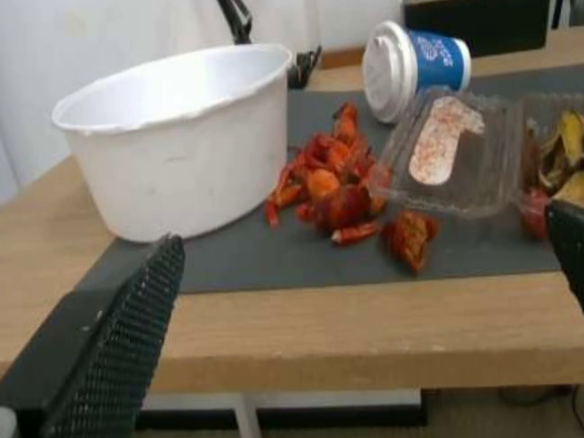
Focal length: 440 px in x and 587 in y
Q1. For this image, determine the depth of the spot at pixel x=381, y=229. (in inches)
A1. Approximately 12.7 in.

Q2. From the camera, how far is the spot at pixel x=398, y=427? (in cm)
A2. Approximately 122.1 cm.

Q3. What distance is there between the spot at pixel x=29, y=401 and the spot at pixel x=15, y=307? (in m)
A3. Approximately 0.341 m.

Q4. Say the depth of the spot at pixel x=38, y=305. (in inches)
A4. Approximately 14.4 in.

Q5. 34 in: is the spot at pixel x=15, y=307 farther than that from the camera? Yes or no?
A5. No.

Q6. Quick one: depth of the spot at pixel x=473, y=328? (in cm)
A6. Approximately 25.0 cm.

